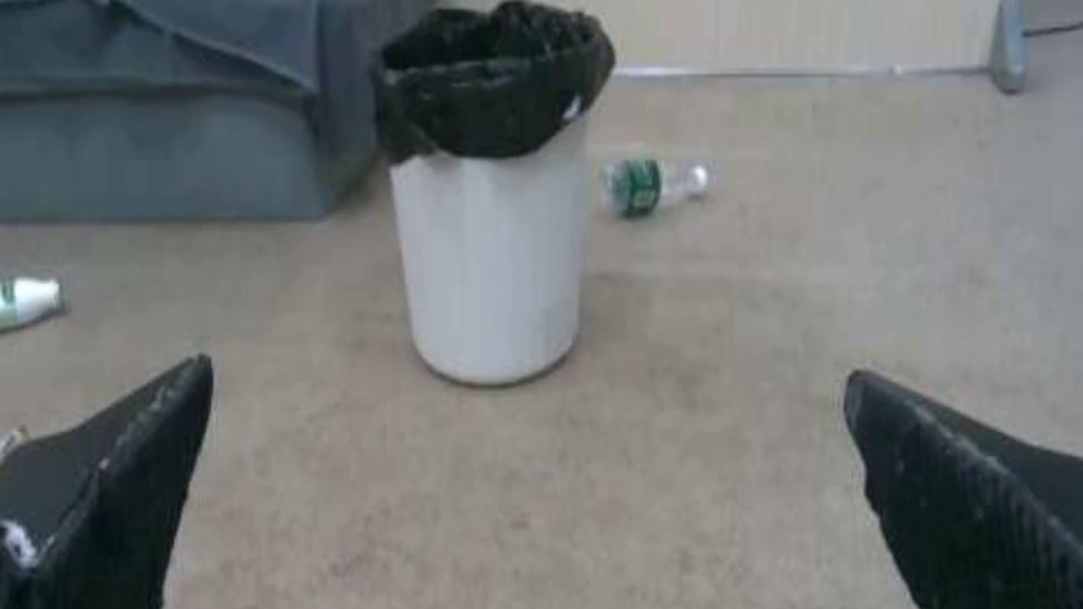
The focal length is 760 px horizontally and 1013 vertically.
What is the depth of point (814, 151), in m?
1.277
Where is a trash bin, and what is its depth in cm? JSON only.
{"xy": [486, 96], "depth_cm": 69.0}
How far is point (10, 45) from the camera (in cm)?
118.8
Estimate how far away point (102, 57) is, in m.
1.168
